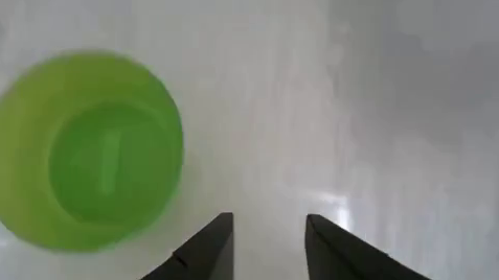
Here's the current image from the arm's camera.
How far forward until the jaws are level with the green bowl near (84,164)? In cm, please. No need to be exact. 14
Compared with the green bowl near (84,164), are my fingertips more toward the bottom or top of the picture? bottom
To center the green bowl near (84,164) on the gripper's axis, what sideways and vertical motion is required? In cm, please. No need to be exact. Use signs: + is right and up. (-12, -3)
